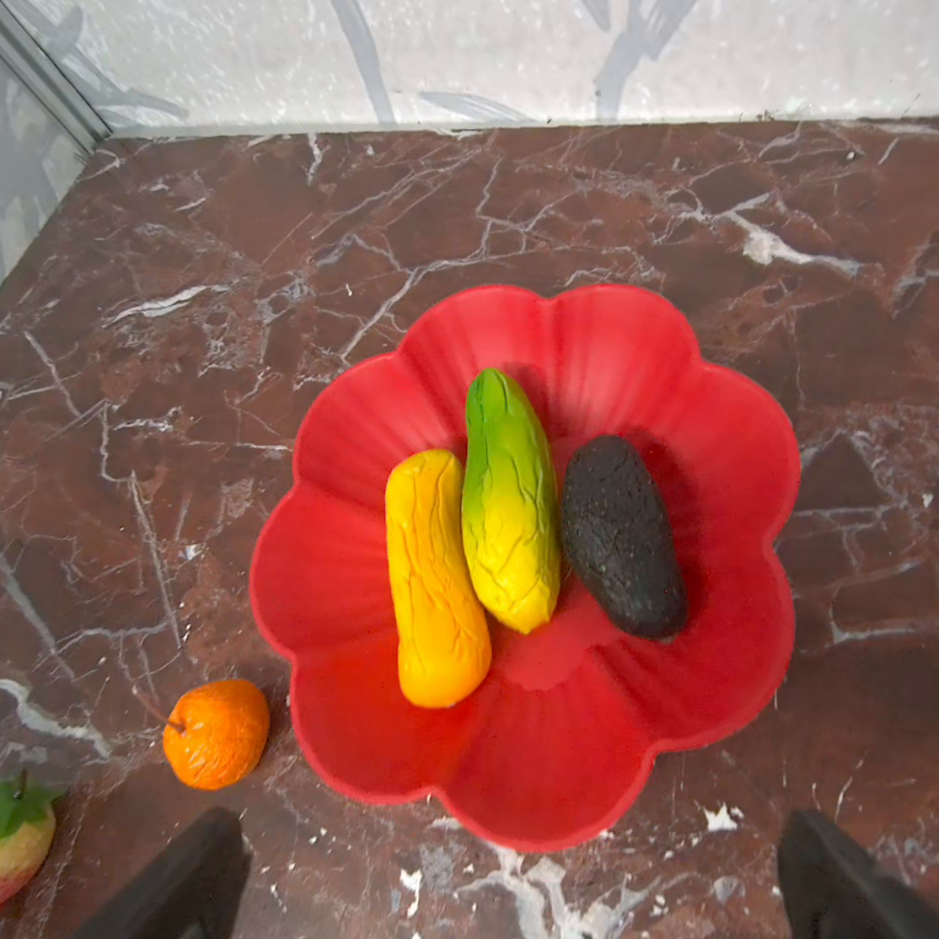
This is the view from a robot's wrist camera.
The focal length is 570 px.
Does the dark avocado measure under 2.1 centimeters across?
nope
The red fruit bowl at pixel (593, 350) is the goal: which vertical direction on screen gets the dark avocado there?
up
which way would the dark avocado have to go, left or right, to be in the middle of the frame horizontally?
left
